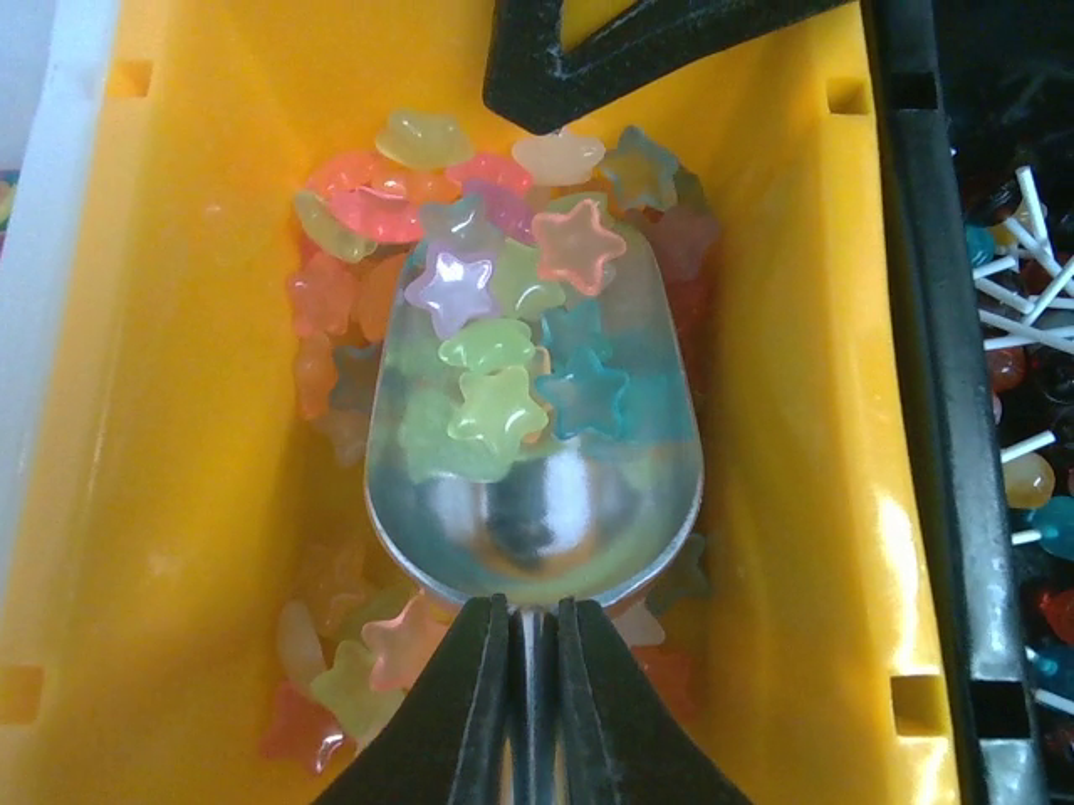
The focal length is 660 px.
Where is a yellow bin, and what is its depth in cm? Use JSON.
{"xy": [180, 482], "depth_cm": 11.3}
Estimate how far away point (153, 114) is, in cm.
10.0
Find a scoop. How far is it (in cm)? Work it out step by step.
Location: (579, 512)
Edges: (379, 536), (699, 498)
Size in pixels = √((699 − 379)² + (536 − 498)²) = 322 px
Actual size ≈ 5.7 cm
Depth = focal length × actual size ÷ size in pixels = 660 × 5.7 ÷ 322 = 11.7 cm
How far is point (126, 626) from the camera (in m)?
0.099
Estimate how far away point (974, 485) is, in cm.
8.7
